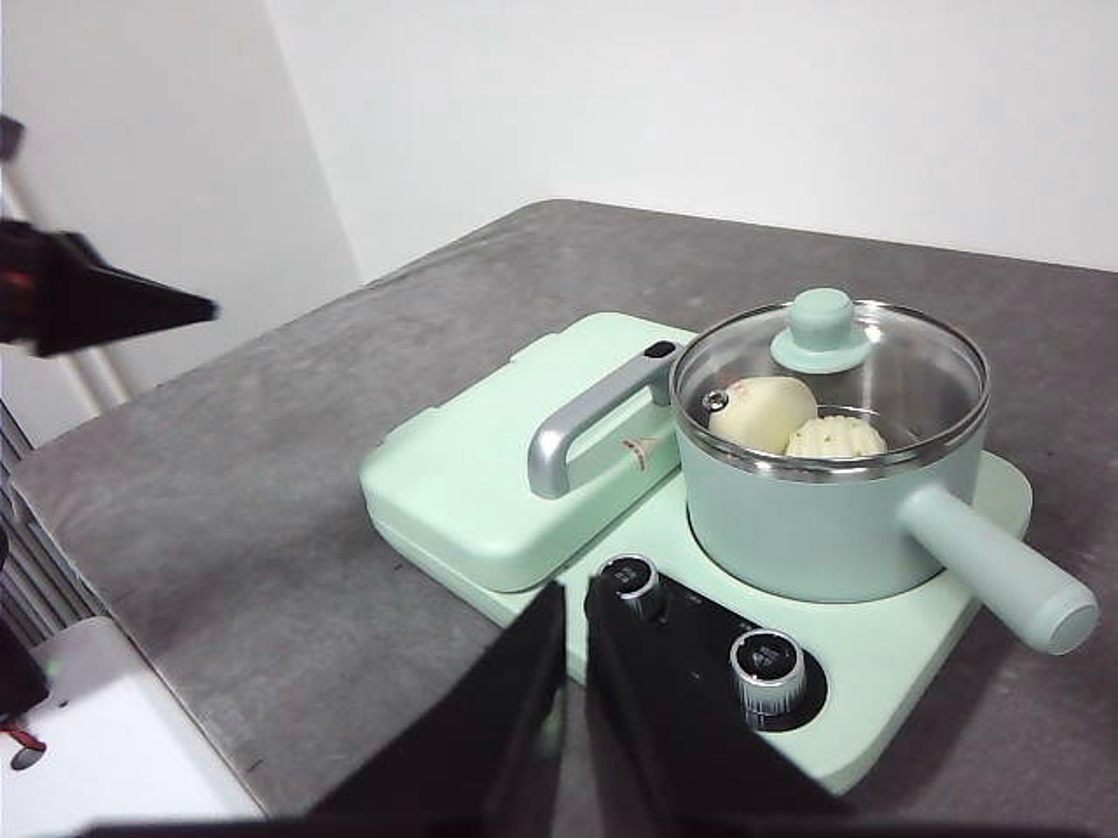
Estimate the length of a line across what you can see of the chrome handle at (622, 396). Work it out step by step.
Actual span ≈ 12.6 cm
Edge pixels: (528, 479), (680, 347)
Span in the image = √((680 − 528)² + (479 − 347)²) = 201 px
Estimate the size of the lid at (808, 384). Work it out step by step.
Actual span ≈ 15.1 cm
Edge pixels: (671, 384), (987, 384)
Span in the image = 987 − 671 = 316 px
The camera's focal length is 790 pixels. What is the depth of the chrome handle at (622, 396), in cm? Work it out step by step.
Distance from the camera = focal length × actual span / span in the image = 790 × 12.6 / 201 = 49.5 cm
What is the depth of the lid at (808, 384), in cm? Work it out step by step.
Distance from the camera = focal length × actual span / span in the image = 790 × 15.1 / 316 = 37.8 cm
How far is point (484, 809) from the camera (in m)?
0.067
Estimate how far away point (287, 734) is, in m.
0.463
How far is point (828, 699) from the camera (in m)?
0.353
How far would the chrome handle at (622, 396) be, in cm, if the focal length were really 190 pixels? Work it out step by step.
Distance from the camera = focal length × actual span / span in the image = 190 × 12.6 / 201 = 11.9 cm
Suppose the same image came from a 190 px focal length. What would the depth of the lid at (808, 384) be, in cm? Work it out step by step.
Distance from the camera = focal length × actual span / span in the image = 190 × 15.1 / 316 = 9.1 cm
